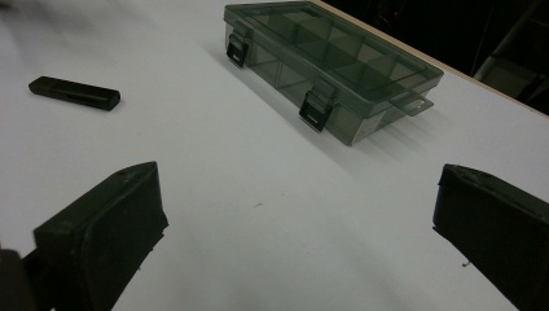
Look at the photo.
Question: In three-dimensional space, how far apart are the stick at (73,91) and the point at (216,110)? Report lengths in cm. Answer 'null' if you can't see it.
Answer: 10.7

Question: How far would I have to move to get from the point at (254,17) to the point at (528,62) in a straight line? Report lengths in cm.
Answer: 175.5

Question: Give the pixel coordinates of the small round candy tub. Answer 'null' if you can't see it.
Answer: null

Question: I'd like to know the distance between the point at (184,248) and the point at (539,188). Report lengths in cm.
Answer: 30.1

